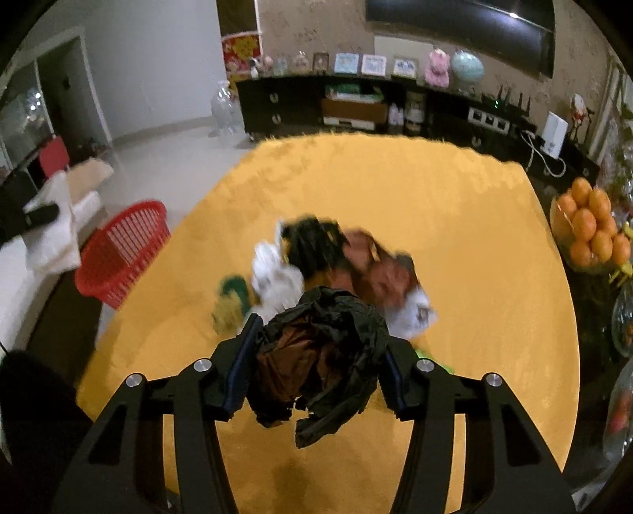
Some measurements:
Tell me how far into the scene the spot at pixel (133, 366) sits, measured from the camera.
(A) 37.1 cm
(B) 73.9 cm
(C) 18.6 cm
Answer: (C)
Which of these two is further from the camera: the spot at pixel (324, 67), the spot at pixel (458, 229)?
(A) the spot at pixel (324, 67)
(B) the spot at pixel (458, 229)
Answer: (A)
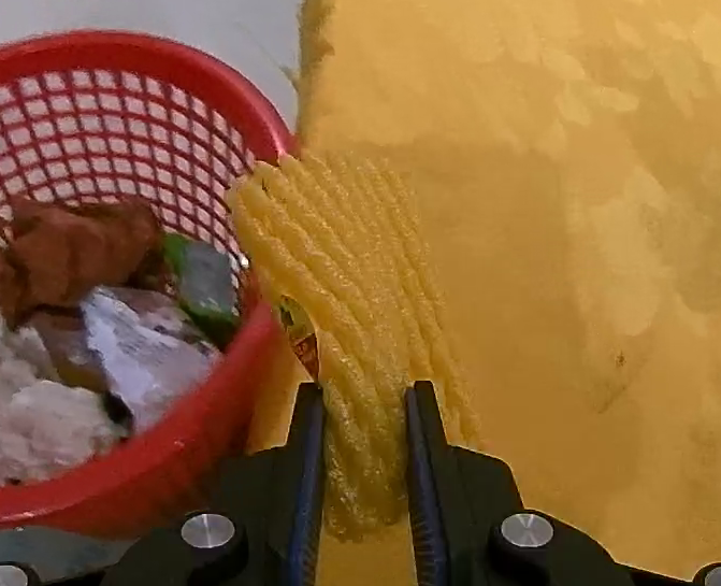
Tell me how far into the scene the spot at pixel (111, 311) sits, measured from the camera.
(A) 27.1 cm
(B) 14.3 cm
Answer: (A)
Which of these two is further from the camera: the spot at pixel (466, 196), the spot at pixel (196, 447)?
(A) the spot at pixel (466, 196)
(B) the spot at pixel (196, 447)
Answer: (A)
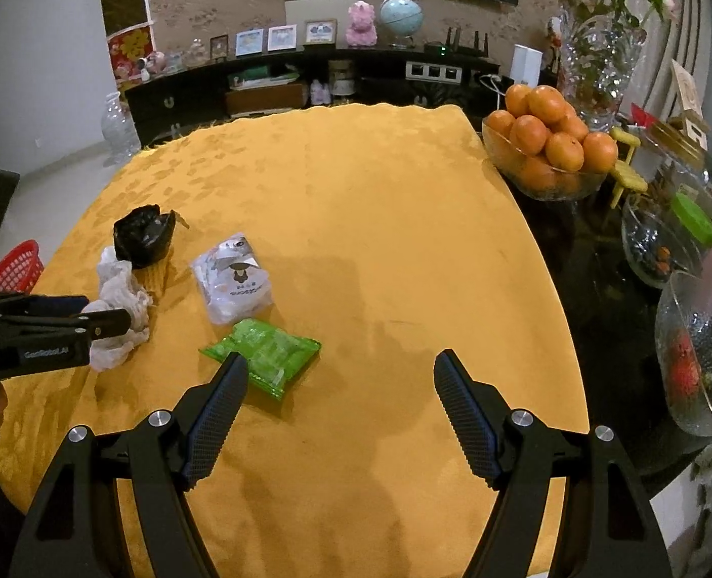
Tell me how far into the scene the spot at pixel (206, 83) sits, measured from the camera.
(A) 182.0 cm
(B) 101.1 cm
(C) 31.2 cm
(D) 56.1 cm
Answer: (B)
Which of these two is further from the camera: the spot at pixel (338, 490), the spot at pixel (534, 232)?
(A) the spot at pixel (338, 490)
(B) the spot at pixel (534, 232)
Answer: (B)
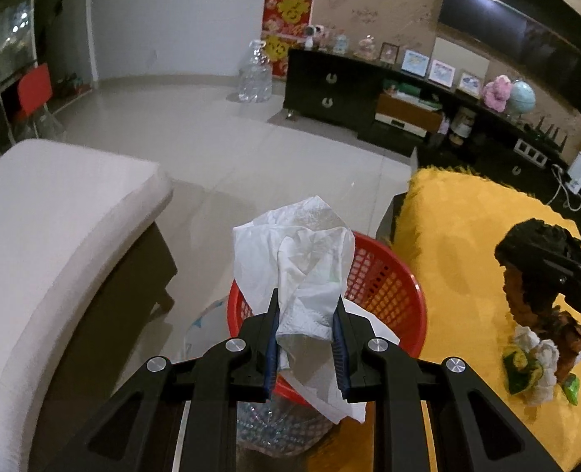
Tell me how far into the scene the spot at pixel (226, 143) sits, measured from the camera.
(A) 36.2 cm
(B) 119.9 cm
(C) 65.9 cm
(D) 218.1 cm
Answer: (B)
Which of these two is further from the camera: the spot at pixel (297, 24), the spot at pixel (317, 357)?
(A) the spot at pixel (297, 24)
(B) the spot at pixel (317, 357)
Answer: (A)
